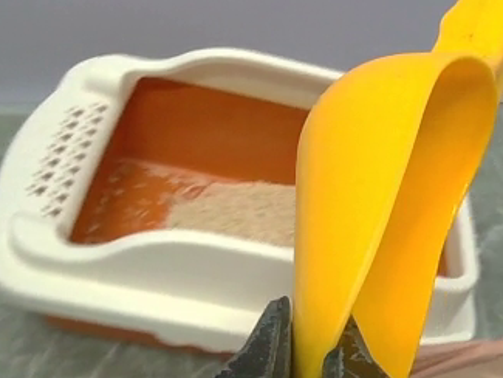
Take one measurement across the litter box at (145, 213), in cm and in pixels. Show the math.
True size ~ 26.0 cm
Endpoints: (118, 338), (181, 56)
Apparent size = sqrt((181 - 118)**2 + (338 - 56)**2) = 289 px
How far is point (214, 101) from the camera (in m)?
0.603
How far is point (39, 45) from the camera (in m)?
0.633
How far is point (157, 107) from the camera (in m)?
0.604
